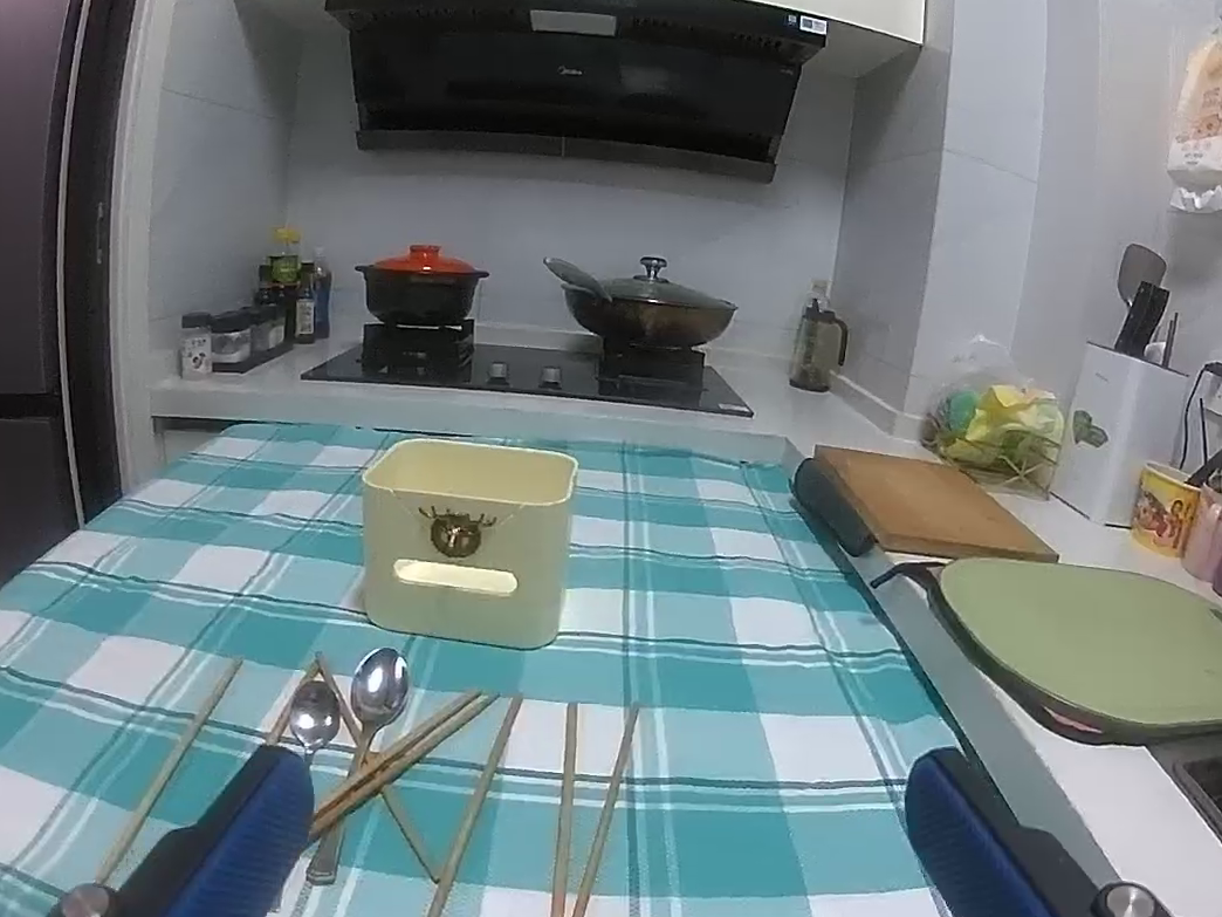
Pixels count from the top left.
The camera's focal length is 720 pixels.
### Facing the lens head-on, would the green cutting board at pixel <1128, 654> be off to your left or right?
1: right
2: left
2

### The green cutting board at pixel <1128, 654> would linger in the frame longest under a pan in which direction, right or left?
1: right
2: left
1

